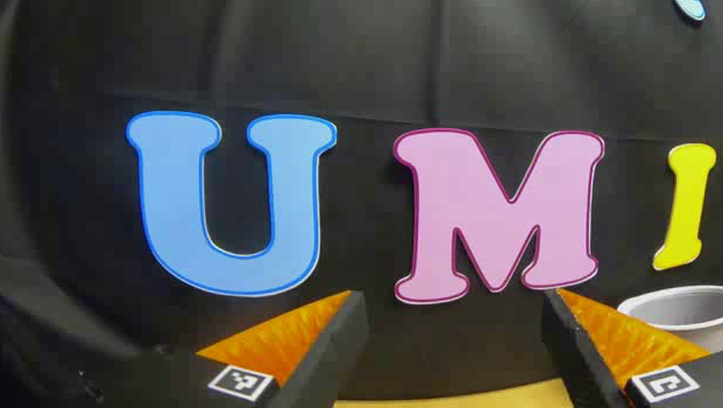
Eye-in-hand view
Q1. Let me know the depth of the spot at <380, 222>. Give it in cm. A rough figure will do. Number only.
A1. 36

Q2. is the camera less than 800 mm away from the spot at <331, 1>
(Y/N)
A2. Y.

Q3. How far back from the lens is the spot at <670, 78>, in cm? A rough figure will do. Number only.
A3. 34

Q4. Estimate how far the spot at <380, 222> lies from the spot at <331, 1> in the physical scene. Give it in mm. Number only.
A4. 257

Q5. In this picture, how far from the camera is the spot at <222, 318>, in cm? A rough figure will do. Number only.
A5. 39

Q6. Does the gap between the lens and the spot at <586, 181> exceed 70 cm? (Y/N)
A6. N.

